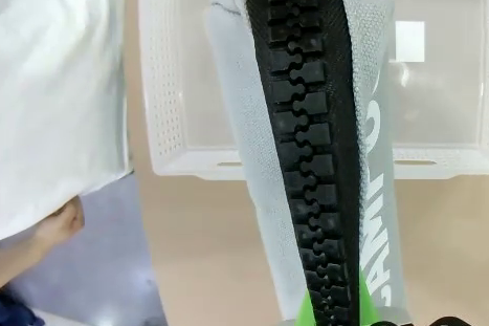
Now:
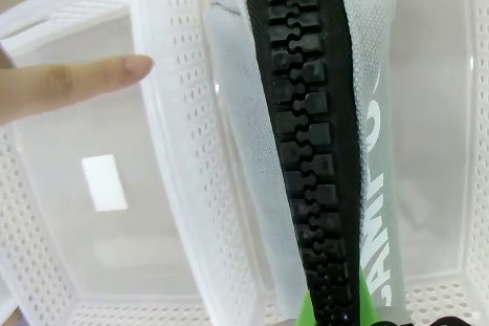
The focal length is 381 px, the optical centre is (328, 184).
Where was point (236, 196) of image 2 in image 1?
hidden
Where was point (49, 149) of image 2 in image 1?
[205, 27]
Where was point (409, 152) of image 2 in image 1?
[446, 52]
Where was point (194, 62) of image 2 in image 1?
out of view
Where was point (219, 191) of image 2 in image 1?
hidden
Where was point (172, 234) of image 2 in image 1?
hidden
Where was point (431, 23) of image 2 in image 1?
out of view
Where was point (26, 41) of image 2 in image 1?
out of view
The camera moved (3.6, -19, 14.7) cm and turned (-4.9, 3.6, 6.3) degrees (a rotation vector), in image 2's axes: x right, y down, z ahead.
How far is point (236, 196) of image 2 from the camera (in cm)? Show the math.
Same point in image 1: hidden, so can't triangulate
Estimated depth ≈ 29.3 cm
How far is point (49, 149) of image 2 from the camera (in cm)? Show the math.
Same point in image 1: (205, 27)
Lens distortion: too large to triangulate
Estimated depth ≈ 27.3 cm
